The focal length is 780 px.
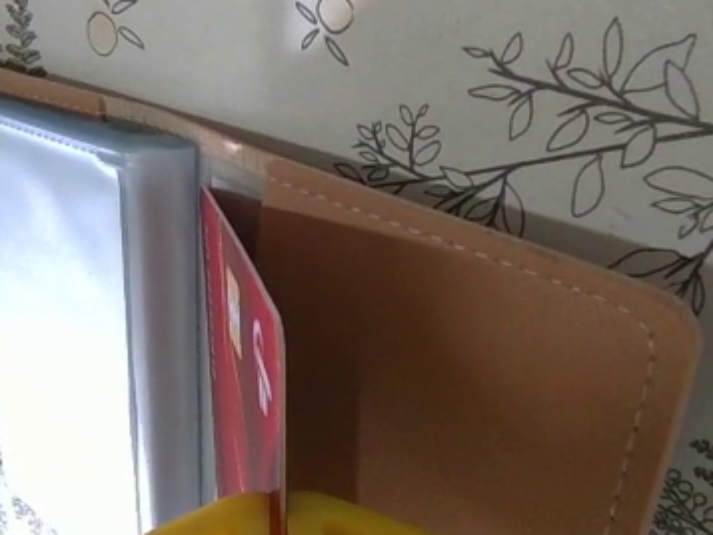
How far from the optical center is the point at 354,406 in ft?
0.378

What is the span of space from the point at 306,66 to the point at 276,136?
0.040 feet

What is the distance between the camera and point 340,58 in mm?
104

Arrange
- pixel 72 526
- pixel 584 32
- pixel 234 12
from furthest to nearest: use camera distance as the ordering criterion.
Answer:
pixel 72 526 → pixel 234 12 → pixel 584 32

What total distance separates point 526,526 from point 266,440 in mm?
36

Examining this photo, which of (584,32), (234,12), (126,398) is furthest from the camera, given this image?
(126,398)

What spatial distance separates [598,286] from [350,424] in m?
0.044

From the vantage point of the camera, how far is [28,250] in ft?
0.468

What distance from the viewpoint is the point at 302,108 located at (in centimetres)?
11.0

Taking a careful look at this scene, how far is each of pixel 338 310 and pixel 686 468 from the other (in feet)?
0.154

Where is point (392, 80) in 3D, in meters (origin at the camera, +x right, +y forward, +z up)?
(0.004, 0.100, 0.024)

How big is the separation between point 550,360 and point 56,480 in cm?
12.1

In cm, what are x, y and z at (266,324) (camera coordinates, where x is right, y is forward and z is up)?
(-1.0, 8.9, -0.6)

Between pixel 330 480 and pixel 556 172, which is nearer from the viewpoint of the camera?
pixel 556 172

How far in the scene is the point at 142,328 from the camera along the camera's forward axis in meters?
0.128

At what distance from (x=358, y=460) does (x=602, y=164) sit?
0.056 meters

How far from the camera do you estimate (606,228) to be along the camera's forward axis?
9.0cm

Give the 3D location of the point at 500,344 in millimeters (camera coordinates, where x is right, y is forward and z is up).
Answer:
(17, 98, -9)

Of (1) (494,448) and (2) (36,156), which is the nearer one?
(1) (494,448)

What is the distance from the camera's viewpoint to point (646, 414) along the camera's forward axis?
0.297 feet

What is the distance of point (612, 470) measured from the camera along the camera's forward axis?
9.5 cm

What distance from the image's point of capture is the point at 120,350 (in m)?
0.133
